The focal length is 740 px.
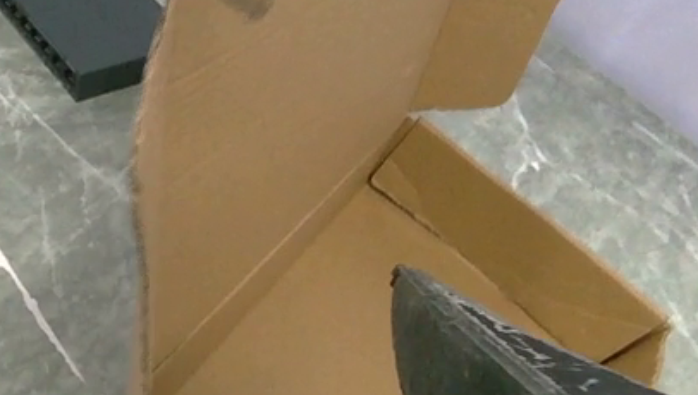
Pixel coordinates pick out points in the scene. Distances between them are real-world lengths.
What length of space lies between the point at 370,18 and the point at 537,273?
23.0cm

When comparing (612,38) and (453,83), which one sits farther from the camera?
(612,38)

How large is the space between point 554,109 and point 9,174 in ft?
1.549

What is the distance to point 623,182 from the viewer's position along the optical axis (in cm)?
65.0

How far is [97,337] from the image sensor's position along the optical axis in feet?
1.212

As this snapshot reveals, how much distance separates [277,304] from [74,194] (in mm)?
139

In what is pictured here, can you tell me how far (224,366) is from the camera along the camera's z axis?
36.9 cm

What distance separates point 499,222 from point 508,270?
3.3cm

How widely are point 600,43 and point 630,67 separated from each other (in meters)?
0.038

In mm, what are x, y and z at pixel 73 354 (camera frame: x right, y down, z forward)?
(-139, 80, 358)

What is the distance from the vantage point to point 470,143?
0.611 m

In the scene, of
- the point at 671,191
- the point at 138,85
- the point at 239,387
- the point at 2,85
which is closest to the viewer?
the point at 239,387

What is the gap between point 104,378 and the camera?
35.7 cm

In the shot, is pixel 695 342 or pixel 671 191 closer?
pixel 695 342

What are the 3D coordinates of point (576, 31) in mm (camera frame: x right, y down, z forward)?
(232, -174, 832)

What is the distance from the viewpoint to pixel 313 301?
0.418 m

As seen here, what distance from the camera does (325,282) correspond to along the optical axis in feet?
1.411

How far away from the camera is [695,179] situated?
69.4 cm

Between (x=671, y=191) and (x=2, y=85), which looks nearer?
(x=2, y=85)

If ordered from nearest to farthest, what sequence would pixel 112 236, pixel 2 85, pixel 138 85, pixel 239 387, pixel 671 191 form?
pixel 239 387
pixel 112 236
pixel 2 85
pixel 138 85
pixel 671 191

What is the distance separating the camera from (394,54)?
14.29 inches

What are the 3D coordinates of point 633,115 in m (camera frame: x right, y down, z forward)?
(0.254, -0.075, 0.736)

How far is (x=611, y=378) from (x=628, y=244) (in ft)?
1.721
